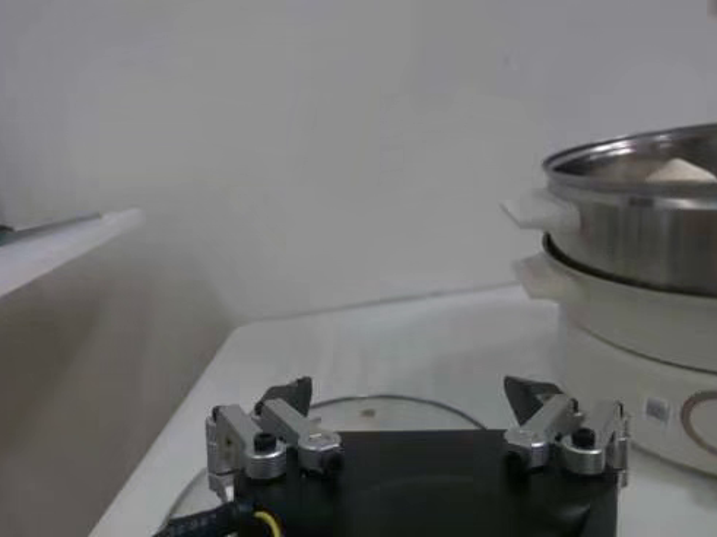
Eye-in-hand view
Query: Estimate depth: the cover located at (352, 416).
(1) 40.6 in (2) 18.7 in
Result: 2
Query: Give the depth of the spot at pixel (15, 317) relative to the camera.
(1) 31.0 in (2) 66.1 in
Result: 1
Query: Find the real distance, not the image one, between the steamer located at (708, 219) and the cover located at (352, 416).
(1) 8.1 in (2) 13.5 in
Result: 2
